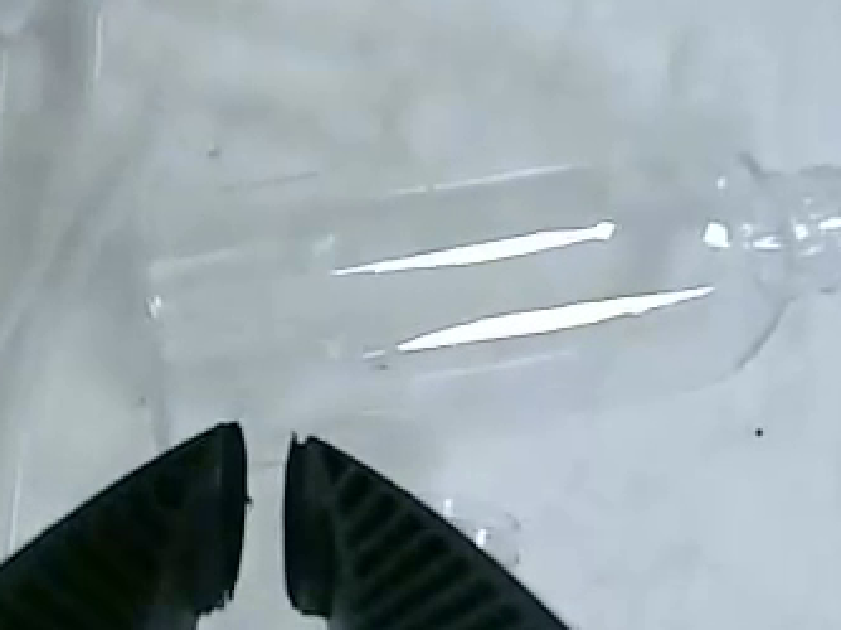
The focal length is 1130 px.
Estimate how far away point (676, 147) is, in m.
0.205
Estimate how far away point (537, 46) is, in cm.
20.2
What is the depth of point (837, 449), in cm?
20.6
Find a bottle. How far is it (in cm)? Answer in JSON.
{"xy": [560, 286], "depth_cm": 20.4}
